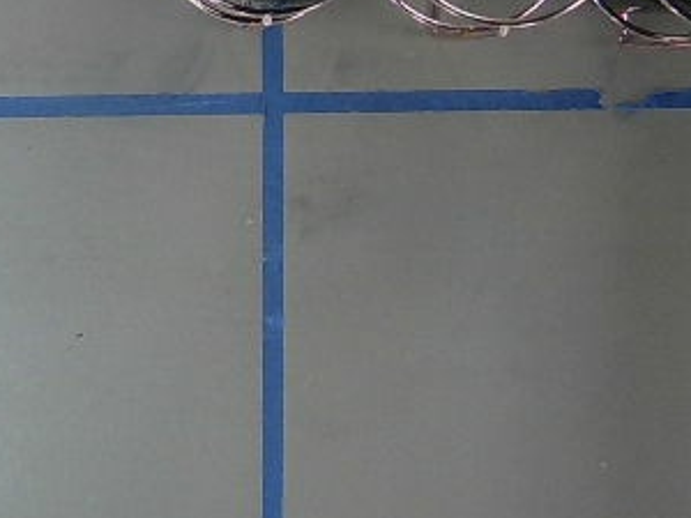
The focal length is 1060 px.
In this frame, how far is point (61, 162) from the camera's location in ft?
1.594

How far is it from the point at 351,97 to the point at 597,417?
19.6cm

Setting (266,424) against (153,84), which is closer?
(153,84)

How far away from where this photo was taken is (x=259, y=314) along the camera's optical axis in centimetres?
51.1

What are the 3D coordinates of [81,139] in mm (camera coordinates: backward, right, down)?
(-485, -123, -55)

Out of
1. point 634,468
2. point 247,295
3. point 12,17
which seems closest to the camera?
point 12,17

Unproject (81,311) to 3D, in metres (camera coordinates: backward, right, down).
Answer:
(-0.500, -0.125, 0.026)

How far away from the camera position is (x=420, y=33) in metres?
0.499

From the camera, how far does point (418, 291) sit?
0.520m

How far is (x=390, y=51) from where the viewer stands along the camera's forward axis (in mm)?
498

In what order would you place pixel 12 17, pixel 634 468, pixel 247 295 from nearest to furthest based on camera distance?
pixel 12 17
pixel 247 295
pixel 634 468

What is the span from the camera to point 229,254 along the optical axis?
0.504 metres

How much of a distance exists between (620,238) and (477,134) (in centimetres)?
8.5

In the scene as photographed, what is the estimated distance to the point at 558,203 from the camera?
0.522 meters

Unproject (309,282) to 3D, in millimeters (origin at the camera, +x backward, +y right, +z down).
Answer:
(-512, -17, 11)

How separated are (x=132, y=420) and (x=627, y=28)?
11.49 inches

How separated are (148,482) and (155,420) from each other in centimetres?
3.1

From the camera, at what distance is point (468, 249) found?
520 mm

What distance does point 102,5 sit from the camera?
476mm

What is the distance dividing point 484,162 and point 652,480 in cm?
17.7

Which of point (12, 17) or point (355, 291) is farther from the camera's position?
point (355, 291)

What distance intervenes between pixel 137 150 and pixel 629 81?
23.4 centimetres

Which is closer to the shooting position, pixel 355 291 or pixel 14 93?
pixel 14 93
